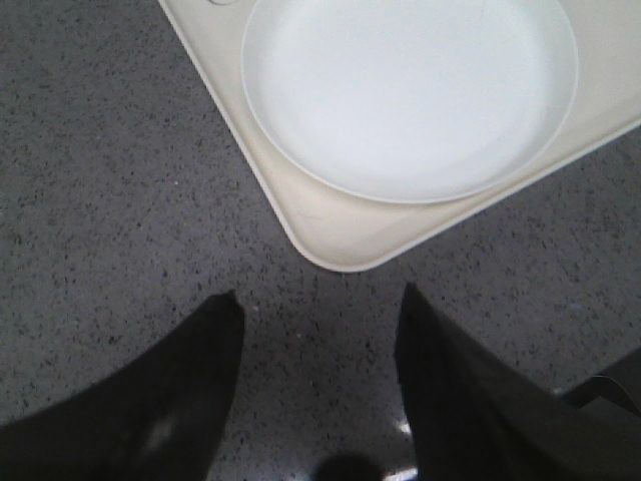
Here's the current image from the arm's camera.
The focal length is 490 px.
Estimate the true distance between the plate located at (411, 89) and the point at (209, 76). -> ~12.1 centimeters
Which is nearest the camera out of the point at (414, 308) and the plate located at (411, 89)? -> the point at (414, 308)
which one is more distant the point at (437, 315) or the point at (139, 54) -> the point at (139, 54)
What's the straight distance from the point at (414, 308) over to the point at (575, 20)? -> ~26.6 centimeters
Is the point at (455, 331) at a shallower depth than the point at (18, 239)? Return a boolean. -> true
